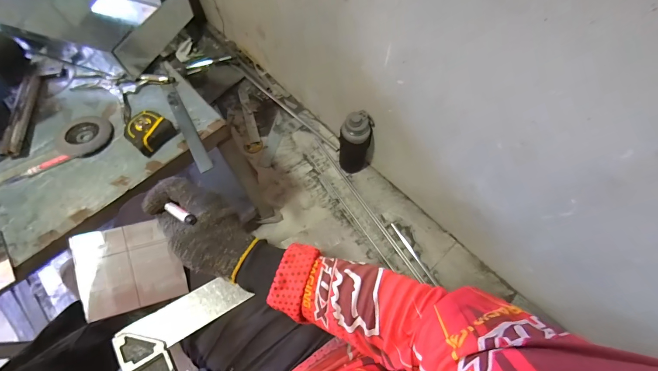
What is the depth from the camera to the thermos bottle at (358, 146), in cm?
102.7
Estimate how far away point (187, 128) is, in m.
0.577
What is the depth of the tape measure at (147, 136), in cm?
55.4
